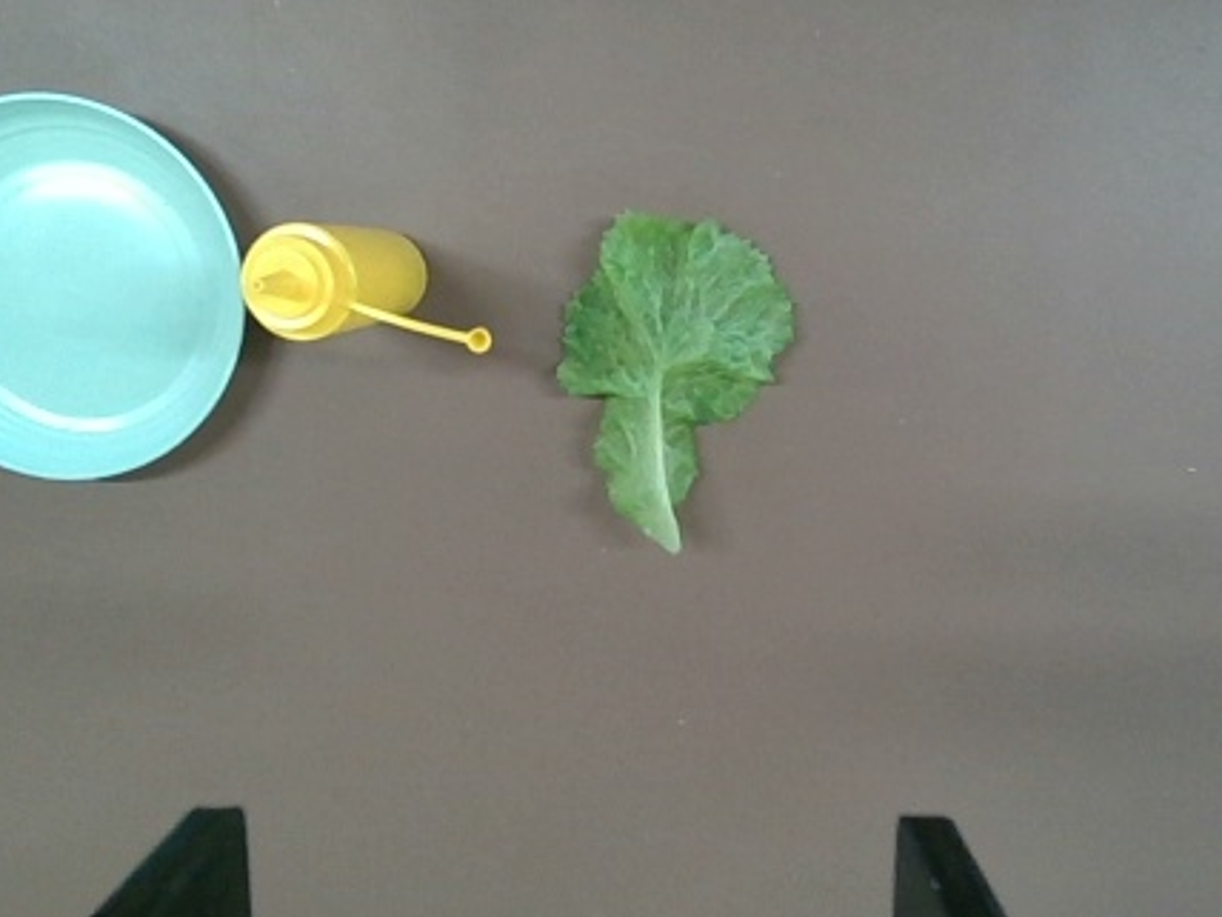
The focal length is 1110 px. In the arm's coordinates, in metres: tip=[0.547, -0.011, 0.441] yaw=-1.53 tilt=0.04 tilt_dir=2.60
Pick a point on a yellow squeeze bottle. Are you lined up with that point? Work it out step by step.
Yellow squeeze bottle: at (315, 278)
Going straight down, the gripper lands at: (643, 436)
Error right in the image ≈ -0.127 m
Error up in the image ≈ 0.083 m
Image right, in the arm's axes = (cos(yaw), sin(yaw)) = (cos(-1.53), sin(-1.53)) = (0.041, -0.999)
Image up, in the arm's axes = (-sin(yaw), cos(yaw)) = (0.999, 0.041)
Move = error right · image right + error up · image up = -0.127 · (0.041, -0.999) + 0.083 · (0.999, 0.041) = (0.078, 0.130) m
New position = tip + move = (0.547, -0.011) + (0.078, 0.130) = (0.625, 0.119) m
Distance to move = √(0.078² + 0.130²) = 0.152 m
Lined up (within 0.02 m)? 0.152 ≥ 0.02, so no
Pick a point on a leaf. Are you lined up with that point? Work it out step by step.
Leaf: at (683, 318)
Going straight down, the gripper lands at: (643, 436)
Error right in the image ≈ 0.021 m
Error up in the image ≈ 0.061 m
Image right, in the arm's axes = (cos(yaw), sin(yaw)) = (cos(-1.53), sin(-1.53)) = (0.041, -0.999)
Image up, in the arm's axes = (-sin(yaw), cos(yaw)) = (0.999, 0.041)
Move = error right · image right + error up · image up = 0.021 · (0.041, -0.999) + 0.061 · (0.999, 0.041) = (0.062, -0.018) m
New position = tip + move = (0.547, -0.011) + (0.062, -0.018) = (0.609, -0.029) m
Distance to move = √(0.062² + (-0.018)²) = 0.065 m
Lined up (within 0.02 m)? 0.065 ≥ 0.02, so no
